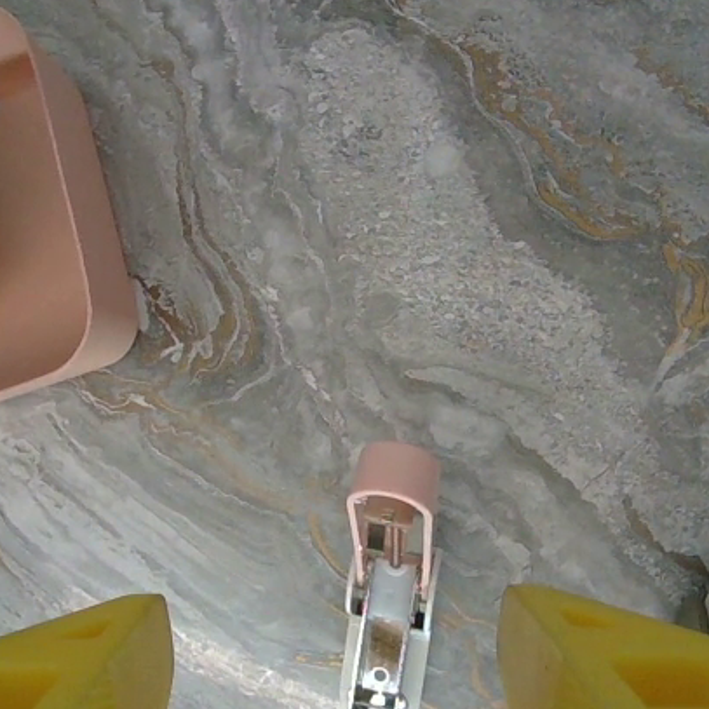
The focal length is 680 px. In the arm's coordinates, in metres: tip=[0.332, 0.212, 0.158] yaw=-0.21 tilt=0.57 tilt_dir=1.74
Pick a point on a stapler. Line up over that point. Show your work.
Stapler: pixel (391, 591)
Going straight down, the gripper lands at: (408, 532)
Error right in the image ≈ -0.011 m
Error up in the image ≈ -0.024 m
Image right, in the arm's axes = (cos(yaw), sin(yaw)) = (cos(-0.21), sin(-0.21)) = (0.978, -0.208)
Image up, in the arm's axes = (-sin(yaw), cos(yaw)) = (0.208, 0.978)
Move = error right · image right + error up · image up = -0.011 · (0.978, -0.208) + (-0.024) · (0.208, 0.978) = (-0.016, -0.021) m
Goal = tip + move = (0.332, 0.212) + (-0.016, -0.021) = (0.316, 0.191) m
Distance to move = √((-0.016)² + (-0.021)²) = 0.026 m
Lined up already (within 0.02 m)? 0.026 ≥ 0.02, so no
